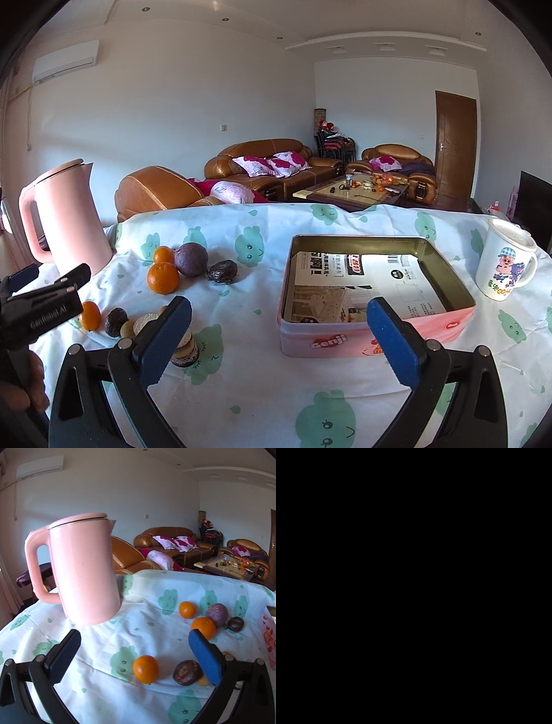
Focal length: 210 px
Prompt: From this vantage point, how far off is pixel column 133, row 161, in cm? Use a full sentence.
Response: Pixel column 133, row 161 has a depth from the camera of 177 centimeters.

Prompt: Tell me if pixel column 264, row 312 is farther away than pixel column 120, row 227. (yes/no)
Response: no

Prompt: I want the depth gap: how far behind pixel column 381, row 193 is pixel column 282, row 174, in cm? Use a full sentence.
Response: The range offset of pixel column 282, row 174 beyond pixel column 381, row 193 is 86 centimeters.

